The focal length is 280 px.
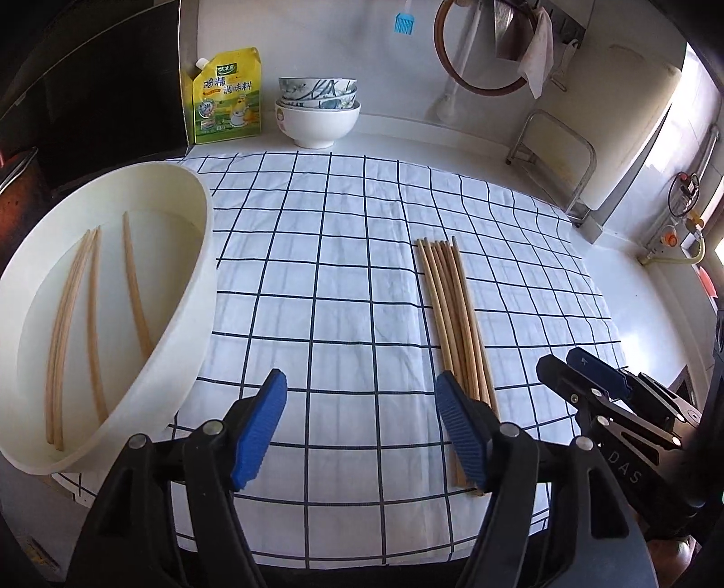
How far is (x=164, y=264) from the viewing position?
0.189 metres

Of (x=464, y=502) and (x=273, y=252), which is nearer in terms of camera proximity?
(x=464, y=502)

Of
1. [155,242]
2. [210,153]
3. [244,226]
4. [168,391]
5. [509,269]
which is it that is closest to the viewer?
[168,391]

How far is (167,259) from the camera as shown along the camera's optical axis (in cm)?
19.2

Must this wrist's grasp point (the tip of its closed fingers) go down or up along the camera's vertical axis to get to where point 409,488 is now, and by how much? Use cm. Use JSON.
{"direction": "down", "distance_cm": 8.5}

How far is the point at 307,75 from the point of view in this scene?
1.152 feet

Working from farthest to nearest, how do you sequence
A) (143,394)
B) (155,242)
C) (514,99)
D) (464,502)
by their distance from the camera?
(514,99) → (155,242) → (464,502) → (143,394)

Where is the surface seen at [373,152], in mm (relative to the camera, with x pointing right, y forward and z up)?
(19, 409, 250)

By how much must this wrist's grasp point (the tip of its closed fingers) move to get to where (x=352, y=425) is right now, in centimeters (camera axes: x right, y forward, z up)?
(-0.6, 3.9, -4.6)

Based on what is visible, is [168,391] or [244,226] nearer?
[168,391]

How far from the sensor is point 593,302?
0.286 m

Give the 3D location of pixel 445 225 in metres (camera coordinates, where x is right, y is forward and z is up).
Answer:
(0.101, 0.312, 0.093)

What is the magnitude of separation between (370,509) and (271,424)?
0.099m

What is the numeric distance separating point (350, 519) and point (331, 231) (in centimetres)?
24.9

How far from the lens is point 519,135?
461 mm

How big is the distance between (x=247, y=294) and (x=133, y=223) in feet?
0.541

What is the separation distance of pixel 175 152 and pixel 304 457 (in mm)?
491

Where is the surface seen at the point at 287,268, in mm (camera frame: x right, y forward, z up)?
(-65, 236, 30)

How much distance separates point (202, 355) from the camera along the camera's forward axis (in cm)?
16.1

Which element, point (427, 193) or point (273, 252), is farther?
point (427, 193)

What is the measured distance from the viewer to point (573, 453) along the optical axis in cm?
5.9

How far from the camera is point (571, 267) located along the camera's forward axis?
0.320 m

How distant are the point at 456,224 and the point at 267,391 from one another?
298mm

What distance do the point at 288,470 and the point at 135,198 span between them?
0.975 feet

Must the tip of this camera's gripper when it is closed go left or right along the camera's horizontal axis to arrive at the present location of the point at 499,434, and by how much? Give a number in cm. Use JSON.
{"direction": "right", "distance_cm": 4.3}

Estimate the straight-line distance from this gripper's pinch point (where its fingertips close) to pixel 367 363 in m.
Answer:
0.068

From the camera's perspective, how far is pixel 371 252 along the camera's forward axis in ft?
0.861
